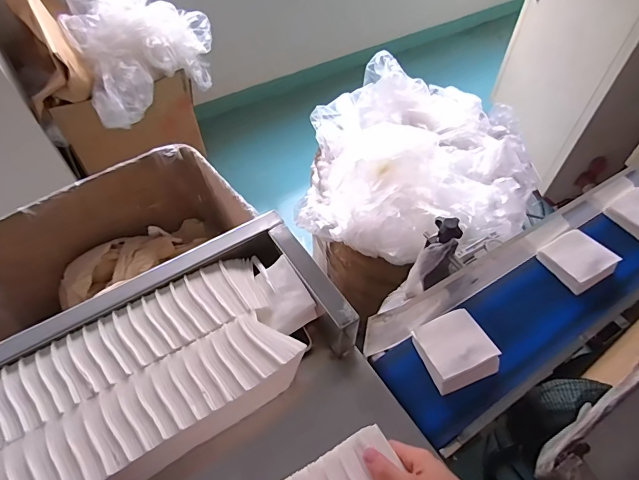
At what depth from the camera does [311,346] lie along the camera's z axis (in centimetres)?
63.8

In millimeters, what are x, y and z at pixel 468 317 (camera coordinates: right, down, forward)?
(231, 119, 630)

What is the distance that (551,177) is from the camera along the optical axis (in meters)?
1.984

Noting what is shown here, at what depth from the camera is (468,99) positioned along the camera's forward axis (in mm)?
1278

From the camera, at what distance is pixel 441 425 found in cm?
56.0

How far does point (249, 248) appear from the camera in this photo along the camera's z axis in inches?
25.23

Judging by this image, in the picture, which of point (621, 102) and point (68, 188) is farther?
point (621, 102)

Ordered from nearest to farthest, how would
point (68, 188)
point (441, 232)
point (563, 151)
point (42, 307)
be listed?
point (441, 232), point (68, 188), point (42, 307), point (563, 151)

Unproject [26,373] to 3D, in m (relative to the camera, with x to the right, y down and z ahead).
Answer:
(-0.359, 0.163, 0.521)

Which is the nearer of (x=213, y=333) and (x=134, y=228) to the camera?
(x=213, y=333)

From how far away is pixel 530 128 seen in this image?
217.6 centimetres

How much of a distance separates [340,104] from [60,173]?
3.600 ft

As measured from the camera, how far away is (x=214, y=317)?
568mm

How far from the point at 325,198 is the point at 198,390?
729 millimetres

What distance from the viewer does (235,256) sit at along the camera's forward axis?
635 millimetres

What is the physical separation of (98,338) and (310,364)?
29.3 cm

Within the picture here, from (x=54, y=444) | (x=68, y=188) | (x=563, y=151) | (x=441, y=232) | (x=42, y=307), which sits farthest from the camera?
(x=563, y=151)

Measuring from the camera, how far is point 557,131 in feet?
6.393

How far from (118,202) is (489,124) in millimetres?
1101

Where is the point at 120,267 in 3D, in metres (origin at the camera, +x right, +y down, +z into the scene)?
(-0.484, 0.067, 1.028)

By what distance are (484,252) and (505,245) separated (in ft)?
0.172

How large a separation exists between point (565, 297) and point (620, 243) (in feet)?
0.665
